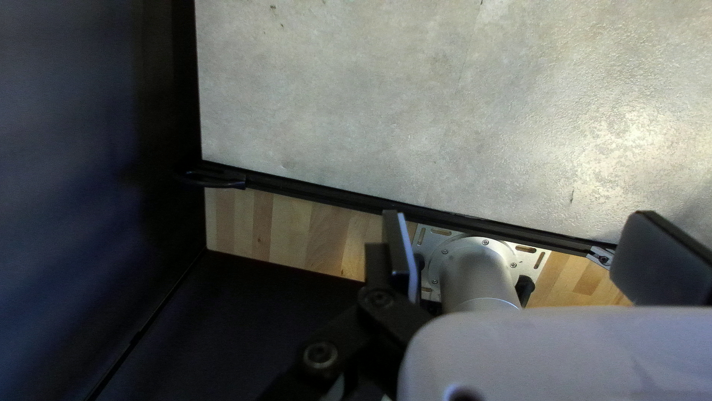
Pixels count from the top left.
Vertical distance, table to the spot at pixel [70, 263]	9.0 cm.
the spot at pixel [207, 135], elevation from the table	0.0 cm.
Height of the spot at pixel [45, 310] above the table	13.8 cm.
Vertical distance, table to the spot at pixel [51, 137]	8.4 cm.
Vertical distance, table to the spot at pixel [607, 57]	0.0 cm.
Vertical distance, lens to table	46.1 cm.
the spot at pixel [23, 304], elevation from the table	16.4 cm.
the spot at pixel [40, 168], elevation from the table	10.5 cm.
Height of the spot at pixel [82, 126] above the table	4.0 cm.
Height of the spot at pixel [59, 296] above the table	11.6 cm.
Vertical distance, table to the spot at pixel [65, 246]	9.3 cm.
